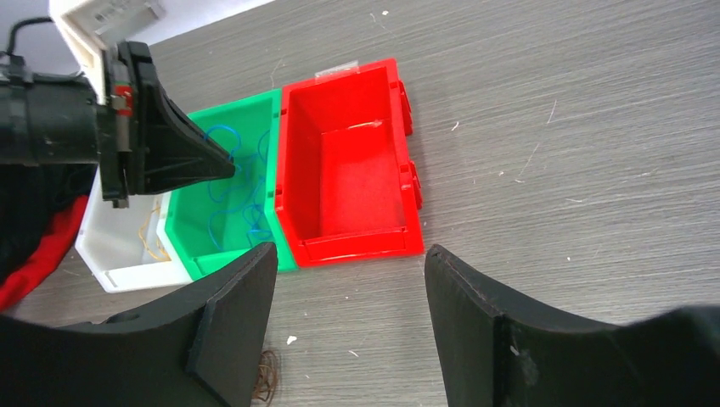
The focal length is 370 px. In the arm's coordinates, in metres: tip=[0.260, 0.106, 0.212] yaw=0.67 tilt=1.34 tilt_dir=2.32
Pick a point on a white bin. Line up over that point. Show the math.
White bin: at (126, 270)
Where the gripper would land: (430, 323)
Gap right in the image: about -0.317 m
Gap up in the image: about 0.066 m
Image right, in the arm's axes = (cos(yaw), sin(yaw)) = (cos(0.67), sin(0.67)) = (0.784, 0.621)
Image up, in the arm's axes = (-sin(yaw), cos(yaw)) = (-0.621, 0.784)
Move = gap right * image right + gap up * image up = -0.317 * (0.784, 0.621) + 0.066 * (-0.621, 0.784) = (-0.290, -0.145) m
Goal = tip + move = (0.260, 0.106) + (-0.290, -0.145) = (-0.030, -0.039) m
Distance to move = sqrt((-0.290)^2 + (-0.145)^2) = 0.324 m
Lined up before the move (within 0.02 m)? 0.324 >= 0.02, so no
